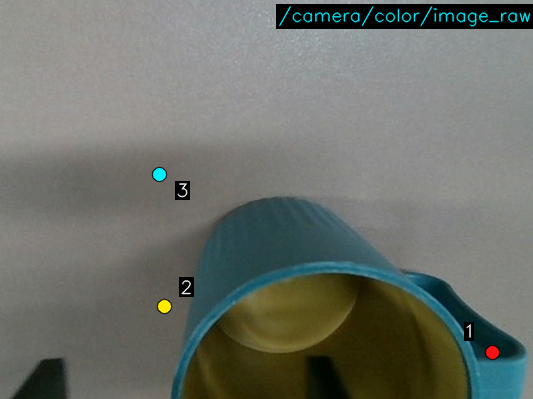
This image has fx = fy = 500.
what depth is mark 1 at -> 15.6 centimetres
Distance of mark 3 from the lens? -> 20.8 centimetres
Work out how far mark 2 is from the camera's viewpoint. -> 22.1 centimetres
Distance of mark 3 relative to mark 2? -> 6.0 centimetres
